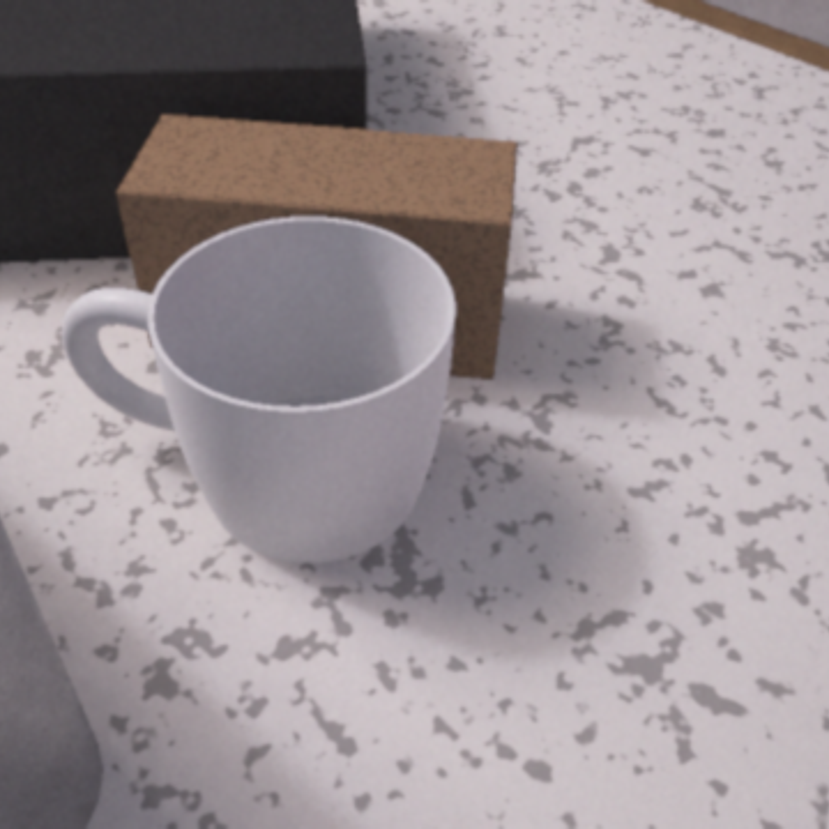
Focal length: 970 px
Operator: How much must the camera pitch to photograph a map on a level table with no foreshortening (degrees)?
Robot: ~45°
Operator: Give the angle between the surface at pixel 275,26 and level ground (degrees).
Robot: ~0°
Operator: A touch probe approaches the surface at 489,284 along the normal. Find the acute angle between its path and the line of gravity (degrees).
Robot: ~90°
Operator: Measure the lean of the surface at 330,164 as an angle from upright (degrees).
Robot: ~90°
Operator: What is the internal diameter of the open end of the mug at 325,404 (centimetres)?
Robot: ~7 cm
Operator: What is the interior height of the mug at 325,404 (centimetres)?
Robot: ~6 cm
